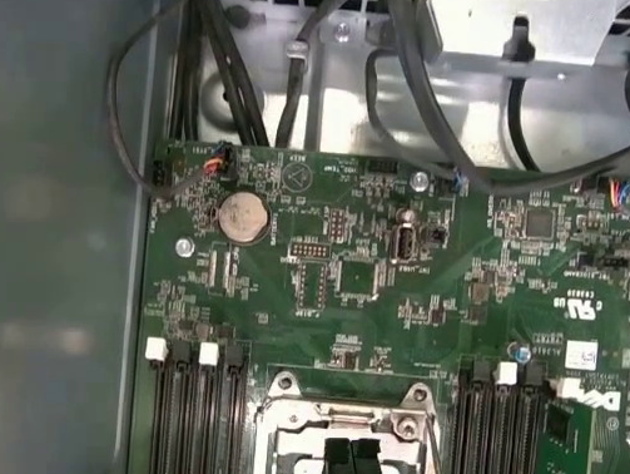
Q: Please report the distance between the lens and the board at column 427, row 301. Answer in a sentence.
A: In this image, the depth of the board at column 427, row 301 is roughly 20.4 centimeters.
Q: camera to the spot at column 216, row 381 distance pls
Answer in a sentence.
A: The distance between the camera and the spot at column 216, row 381 comes out to 20.0 centimeters.
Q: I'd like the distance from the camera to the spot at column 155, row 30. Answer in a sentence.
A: The spot at column 155, row 30 has a depth from the camera of 20.4 centimeters.
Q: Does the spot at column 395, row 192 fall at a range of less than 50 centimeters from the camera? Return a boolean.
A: true
